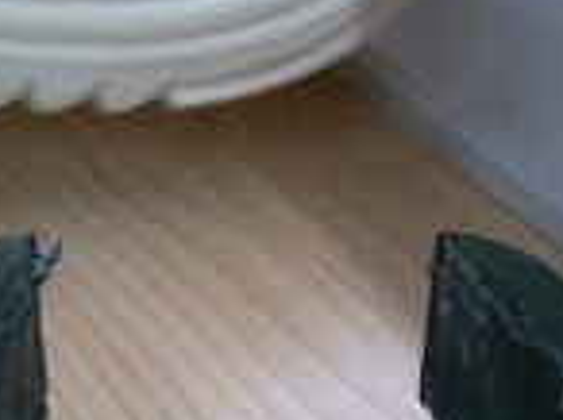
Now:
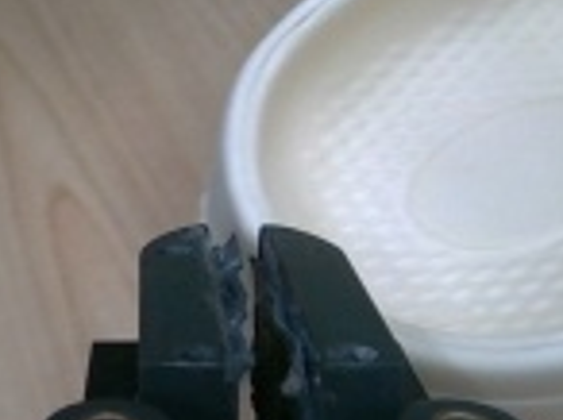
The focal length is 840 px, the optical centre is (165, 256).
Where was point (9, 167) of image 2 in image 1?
out of view
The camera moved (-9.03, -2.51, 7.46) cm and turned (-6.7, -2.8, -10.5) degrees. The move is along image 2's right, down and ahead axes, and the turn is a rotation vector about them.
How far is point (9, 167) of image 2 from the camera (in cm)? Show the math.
Match in image 1: out of view, so can't triangulate
Estimated depth ≈ 18.4 cm
